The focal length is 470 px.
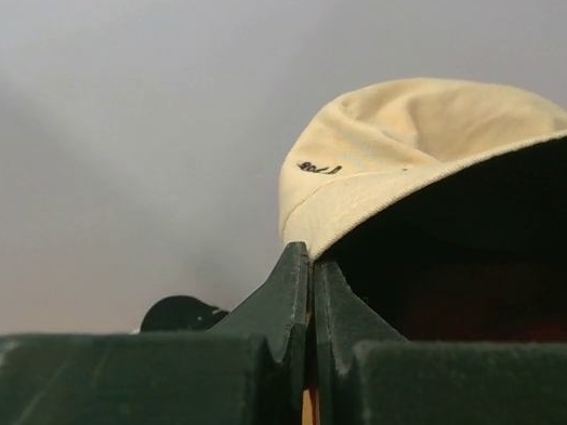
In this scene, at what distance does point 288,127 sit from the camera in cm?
54.9

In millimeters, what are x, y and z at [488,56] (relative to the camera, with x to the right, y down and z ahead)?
(228, -173, 497)

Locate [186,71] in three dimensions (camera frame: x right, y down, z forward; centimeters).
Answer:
(-10.9, -16.0, 53.4)

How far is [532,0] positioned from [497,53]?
6.3cm

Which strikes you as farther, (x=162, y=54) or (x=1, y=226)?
(x=1, y=226)

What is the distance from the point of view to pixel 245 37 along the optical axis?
512 millimetres

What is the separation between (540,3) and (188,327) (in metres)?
0.512

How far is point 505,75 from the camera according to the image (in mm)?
503

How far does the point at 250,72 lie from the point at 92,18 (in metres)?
0.181

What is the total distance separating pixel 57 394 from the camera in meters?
0.033

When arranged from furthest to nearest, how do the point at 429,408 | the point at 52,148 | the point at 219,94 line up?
the point at 52,148
the point at 219,94
the point at 429,408

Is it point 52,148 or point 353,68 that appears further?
point 52,148

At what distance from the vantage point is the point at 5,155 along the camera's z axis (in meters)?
0.595

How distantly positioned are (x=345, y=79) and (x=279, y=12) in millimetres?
102

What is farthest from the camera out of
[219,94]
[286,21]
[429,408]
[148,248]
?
[148,248]

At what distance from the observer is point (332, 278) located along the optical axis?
0.369 ft

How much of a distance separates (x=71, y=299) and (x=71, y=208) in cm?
14.2

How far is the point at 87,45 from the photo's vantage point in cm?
53.2

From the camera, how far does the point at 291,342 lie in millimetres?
77

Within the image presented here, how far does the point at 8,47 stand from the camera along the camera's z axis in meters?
0.541

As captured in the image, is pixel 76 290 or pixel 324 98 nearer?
pixel 324 98

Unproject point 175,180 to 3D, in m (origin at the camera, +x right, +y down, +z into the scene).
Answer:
(-0.132, -0.041, 0.589)

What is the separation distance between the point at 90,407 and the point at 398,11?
52.7 centimetres
